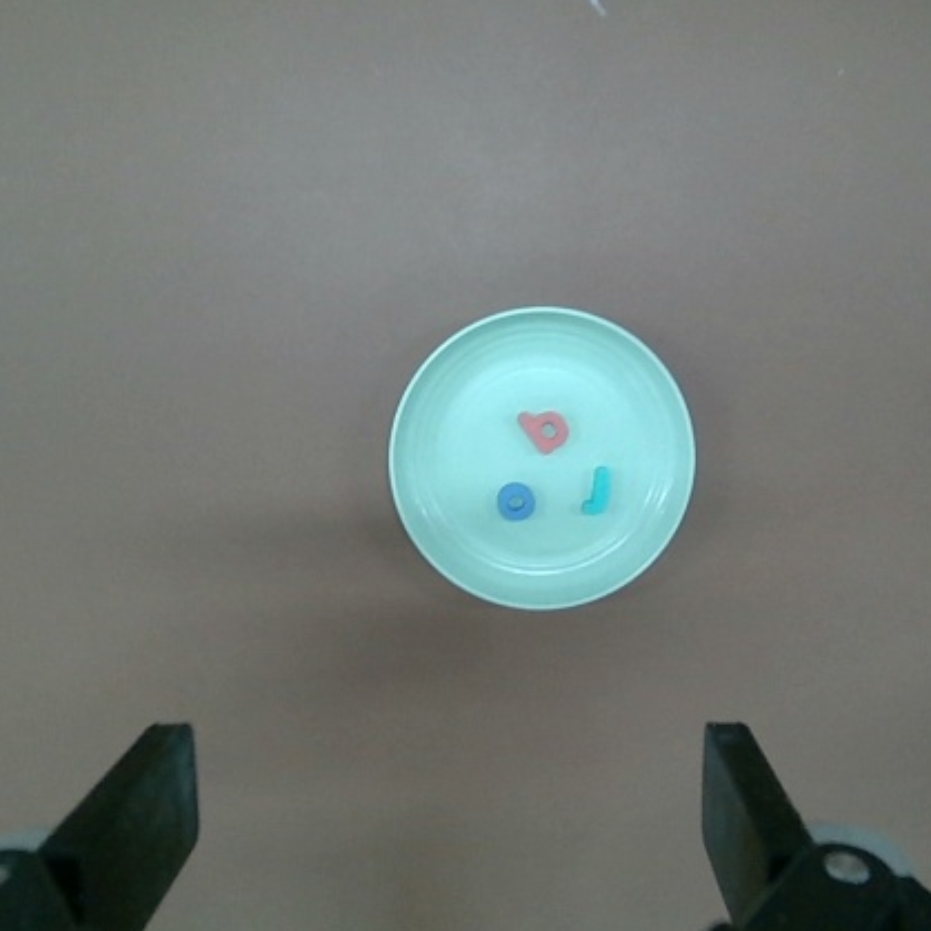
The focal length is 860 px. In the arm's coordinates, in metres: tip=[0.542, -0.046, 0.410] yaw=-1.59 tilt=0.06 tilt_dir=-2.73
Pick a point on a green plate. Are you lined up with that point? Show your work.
Green plate: at (458, 432)
Spot straight below the gripper: (476, 423)
Error right in the picture ≈ -0.012 m
Error up in the picture ≈ -0.006 m
Picture right, in the arm's axes = (cos(yaw), sin(yaw)) = (cos(-1.59), sin(-1.59)) = (-0.019, -1.000)
Picture up, in the arm's axes = (-sin(yaw), cos(yaw)) = (1.000, -0.019)
Move = error right * picture right + error up * picture up = -0.012 * (-0.019, -1.000) + (-0.006) * (1.000, -0.019) = (-0.006, 0.012) m
Target = tip + move = (0.542, -0.046) + (-0.006, 0.012) = (0.536, -0.034) m
Distance to move = sqrt((-0.006)^2 + 0.012^2) = 0.013 m
Lined up (within 0.02 m)? 0.013 < 0.02, so yes
